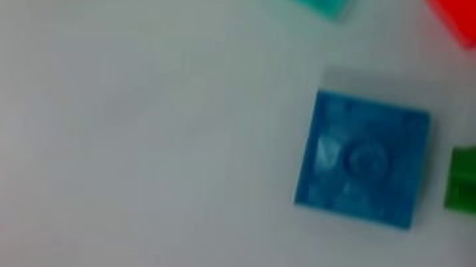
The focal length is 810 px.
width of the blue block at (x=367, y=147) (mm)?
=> 32 mm
